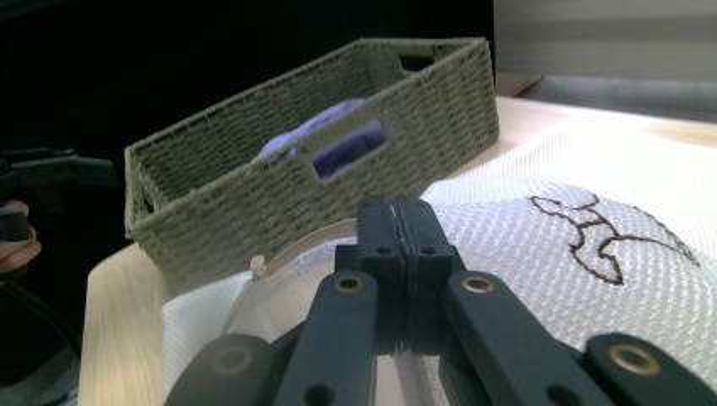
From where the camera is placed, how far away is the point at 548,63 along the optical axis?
1309 mm

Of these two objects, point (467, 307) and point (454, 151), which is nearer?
point (467, 307)

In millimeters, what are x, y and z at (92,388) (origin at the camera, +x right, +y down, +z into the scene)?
(-232, 162, 318)

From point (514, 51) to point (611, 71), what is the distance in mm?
319

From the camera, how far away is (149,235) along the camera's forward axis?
276 millimetres

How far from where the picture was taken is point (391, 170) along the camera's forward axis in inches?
14.61

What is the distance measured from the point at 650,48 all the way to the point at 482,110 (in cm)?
110.7

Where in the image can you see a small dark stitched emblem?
(606,232)

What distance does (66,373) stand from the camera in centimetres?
114.9

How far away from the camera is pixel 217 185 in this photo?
0.948ft

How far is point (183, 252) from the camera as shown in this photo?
0.965ft

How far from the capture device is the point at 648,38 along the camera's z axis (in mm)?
1114

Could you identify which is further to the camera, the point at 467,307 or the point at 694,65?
the point at 694,65

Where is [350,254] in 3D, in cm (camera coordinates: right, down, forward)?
(-0.2, 1.3, 9.2)

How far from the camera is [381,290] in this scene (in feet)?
0.26

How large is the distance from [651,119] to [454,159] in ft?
0.66

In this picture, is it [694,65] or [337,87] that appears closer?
[337,87]

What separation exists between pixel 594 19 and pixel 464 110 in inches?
44.09
